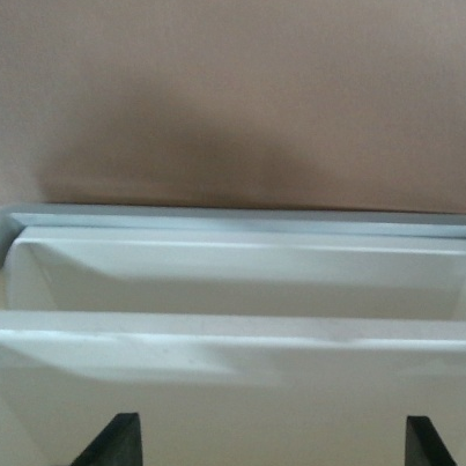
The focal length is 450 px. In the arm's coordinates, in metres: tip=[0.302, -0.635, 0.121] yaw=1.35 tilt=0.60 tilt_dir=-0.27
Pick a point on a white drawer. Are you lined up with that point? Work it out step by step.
White drawer: at (241, 382)
Spot straight below the gripper: (273, 440)
Offset right in the image ≈ -0.019 m
Offset up in the image ≈ -0.017 m (measured in the arm's xy plane; from this camera angle, the point appears above the landing spot)
Image right, in the arm's axes = (cos(yaw), sin(yaw)) = (cos(1.35), sin(1.35)) = (0.219, 0.976)
Image up, in the arm's axes = (-sin(yaw), cos(yaw)) = (-0.976, 0.219)
Move = offset right × image right + offset up × image up = -0.019 × (0.219, 0.976) + (-0.017) × (-0.976, 0.219) = (0.012, -0.022) m
New position = tip + move = (0.302, -0.635) + (0.012, -0.022) = (0.314, -0.657) m
Distance to move = √(0.012² + (-0.022)²) = 0.025 m
Lined up (within 0.02 m)? 0.025 ≥ 0.02, so no
